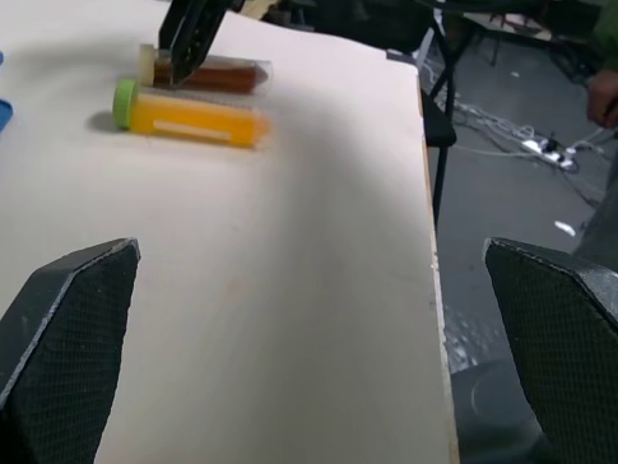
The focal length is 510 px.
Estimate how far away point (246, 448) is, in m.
0.178
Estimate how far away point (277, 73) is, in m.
0.503
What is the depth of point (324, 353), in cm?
22.0
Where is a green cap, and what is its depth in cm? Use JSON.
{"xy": [128, 86], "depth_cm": 34.8}
